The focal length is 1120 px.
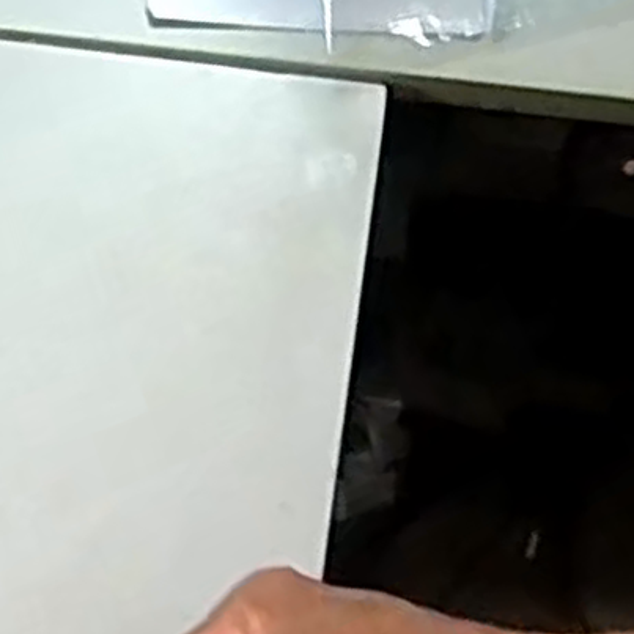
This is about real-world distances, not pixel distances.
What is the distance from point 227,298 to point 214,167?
57 millimetres

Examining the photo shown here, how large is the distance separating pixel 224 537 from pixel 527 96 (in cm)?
21.8

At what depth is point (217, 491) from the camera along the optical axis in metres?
0.441

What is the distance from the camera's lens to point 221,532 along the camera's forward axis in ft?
1.432

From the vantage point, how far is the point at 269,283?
18.07 inches

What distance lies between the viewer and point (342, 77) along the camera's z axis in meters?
0.469

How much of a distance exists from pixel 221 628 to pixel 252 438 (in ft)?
0.548

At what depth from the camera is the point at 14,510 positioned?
437 mm

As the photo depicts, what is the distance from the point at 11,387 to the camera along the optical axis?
45.1cm

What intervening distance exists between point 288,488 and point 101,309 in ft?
0.350

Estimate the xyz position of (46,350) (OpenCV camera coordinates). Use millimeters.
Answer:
(-109, 13, 458)

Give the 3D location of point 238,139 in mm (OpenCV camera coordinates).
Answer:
(-34, -76, 474)

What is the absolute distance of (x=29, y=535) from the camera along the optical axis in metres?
0.435

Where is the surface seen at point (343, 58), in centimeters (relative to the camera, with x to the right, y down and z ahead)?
(1.1, -10.9, 46.5)

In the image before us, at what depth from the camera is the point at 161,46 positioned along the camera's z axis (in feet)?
1.576

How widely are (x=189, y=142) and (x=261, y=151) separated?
0.104 ft

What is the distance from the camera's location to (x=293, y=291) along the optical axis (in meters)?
0.456
